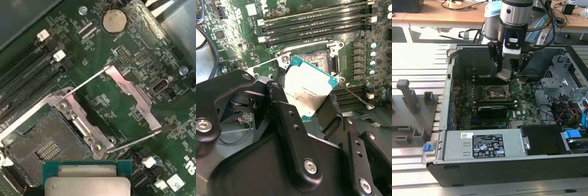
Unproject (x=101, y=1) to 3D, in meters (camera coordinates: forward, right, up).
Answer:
(0.255, 0.003, 0.083)

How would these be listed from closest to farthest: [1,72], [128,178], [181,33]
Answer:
[128,178] → [1,72] → [181,33]

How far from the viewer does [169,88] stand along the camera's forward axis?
10.41 inches

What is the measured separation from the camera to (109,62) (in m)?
0.261

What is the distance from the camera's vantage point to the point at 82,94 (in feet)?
0.858

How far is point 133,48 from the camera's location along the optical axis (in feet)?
0.862

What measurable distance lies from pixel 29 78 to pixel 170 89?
0.121 meters

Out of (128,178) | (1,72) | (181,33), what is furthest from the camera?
(181,33)

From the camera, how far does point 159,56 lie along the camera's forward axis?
0.266 meters

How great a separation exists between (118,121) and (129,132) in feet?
0.046

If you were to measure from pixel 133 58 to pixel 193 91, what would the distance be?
0.201 feet

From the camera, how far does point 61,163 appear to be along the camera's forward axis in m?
0.147

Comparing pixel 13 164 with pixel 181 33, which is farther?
pixel 181 33

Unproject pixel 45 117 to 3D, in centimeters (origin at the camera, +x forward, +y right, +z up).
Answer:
(25.6, -4.6, -1.7)

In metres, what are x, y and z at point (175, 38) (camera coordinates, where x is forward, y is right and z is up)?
(0.280, 0.071, 0.055)

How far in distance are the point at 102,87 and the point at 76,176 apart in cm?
12.5

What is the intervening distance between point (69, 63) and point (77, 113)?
44 millimetres

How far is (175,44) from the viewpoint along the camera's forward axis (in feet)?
0.921

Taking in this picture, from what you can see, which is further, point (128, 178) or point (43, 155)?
point (43, 155)

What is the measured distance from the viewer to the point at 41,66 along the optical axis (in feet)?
0.827

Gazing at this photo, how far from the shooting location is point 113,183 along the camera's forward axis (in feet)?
0.481

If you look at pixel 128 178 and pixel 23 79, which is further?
pixel 23 79

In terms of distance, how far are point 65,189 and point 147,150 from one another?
0.134 metres
